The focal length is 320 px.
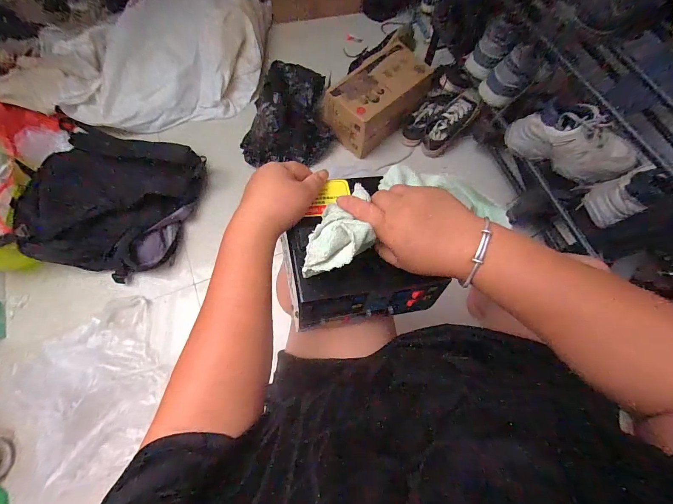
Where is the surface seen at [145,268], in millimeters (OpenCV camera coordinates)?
(-543, 47, 898)

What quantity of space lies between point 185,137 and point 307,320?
0.93 m

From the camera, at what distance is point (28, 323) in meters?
0.89

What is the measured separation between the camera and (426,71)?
3.190 ft

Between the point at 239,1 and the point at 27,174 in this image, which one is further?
the point at 239,1

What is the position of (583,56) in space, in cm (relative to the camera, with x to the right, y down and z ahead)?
(49.1, -38.9, 62.6)

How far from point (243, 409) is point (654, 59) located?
89.6 centimetres

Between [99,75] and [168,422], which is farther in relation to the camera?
[99,75]

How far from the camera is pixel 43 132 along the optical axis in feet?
3.24

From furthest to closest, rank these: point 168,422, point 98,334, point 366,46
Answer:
point 366,46, point 98,334, point 168,422

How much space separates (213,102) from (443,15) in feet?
2.52

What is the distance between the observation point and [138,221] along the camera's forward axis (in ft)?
3.00

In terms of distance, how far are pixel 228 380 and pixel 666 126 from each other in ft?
2.73

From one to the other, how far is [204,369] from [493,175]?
1025 mm

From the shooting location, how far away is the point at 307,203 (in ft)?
1.14

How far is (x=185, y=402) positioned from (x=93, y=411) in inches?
30.06

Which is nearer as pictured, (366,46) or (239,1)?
(239,1)

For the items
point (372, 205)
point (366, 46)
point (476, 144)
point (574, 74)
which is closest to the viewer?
point (372, 205)

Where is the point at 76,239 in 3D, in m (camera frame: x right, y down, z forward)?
(-0.727, -0.036, 0.883)

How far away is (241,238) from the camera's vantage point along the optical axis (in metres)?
0.30

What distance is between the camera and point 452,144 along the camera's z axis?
1013 millimetres

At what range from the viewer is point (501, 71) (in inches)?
29.41

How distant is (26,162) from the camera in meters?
0.89
